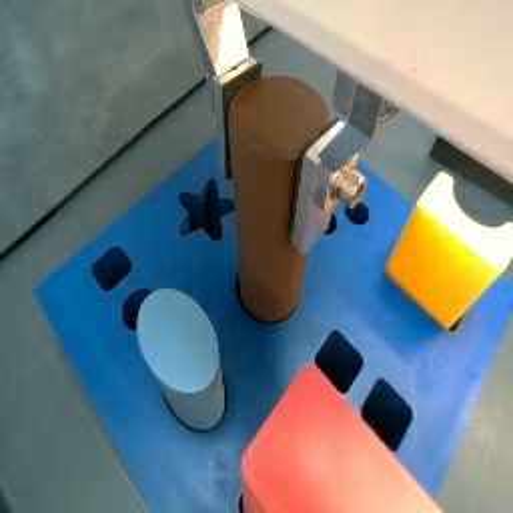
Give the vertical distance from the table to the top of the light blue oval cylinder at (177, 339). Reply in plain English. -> It reaches 9.9 centimetres.
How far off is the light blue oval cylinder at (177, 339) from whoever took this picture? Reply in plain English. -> The light blue oval cylinder at (177, 339) sits about 13.6 centimetres away.
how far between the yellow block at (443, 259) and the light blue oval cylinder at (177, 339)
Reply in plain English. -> About 14.7 centimetres.
